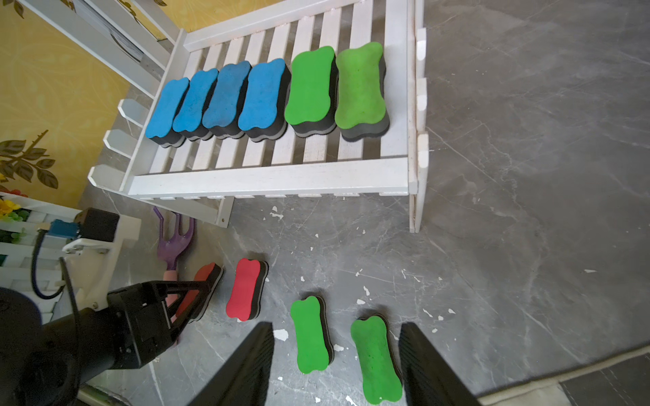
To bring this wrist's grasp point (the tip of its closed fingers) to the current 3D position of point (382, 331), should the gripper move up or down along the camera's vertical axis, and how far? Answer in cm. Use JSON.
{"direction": "down", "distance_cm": 7.2}

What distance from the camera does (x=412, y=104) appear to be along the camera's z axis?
0.516 feet

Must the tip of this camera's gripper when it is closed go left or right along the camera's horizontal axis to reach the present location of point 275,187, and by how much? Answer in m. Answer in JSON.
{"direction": "left", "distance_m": 0.044}

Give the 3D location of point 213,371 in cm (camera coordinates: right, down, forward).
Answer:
(-15.7, 20.7, 30.2)

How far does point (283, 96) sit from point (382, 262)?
20.1cm

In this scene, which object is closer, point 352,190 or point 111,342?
point 352,190

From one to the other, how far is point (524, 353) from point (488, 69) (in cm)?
31.5

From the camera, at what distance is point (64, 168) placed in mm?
532

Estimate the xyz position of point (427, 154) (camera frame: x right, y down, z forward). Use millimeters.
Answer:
(50, -25, 121)

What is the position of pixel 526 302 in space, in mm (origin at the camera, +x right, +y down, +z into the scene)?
(191, 89, 224)

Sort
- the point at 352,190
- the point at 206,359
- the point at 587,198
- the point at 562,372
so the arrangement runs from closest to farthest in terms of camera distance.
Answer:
the point at 352,190 → the point at 562,372 → the point at 587,198 → the point at 206,359

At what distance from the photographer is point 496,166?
0.880 ft

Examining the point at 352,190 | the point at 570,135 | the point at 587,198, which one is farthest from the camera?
the point at 570,135

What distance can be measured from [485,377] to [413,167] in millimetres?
212

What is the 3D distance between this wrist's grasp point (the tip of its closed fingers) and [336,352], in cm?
20.1

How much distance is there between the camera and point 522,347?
21.5cm

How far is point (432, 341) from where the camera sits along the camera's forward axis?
0.24m

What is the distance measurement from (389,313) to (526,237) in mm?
163

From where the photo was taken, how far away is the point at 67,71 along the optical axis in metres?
0.53

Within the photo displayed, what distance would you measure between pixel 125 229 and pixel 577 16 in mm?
595

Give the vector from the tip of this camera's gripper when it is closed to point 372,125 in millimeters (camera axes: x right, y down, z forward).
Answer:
(29, -103, 67)

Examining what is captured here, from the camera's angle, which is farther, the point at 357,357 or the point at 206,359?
the point at 206,359

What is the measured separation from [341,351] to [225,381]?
0.752ft

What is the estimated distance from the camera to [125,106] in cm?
23.8

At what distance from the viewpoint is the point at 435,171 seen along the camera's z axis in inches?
11.37

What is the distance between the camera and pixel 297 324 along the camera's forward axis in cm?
26.8

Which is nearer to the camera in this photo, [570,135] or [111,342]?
[111,342]
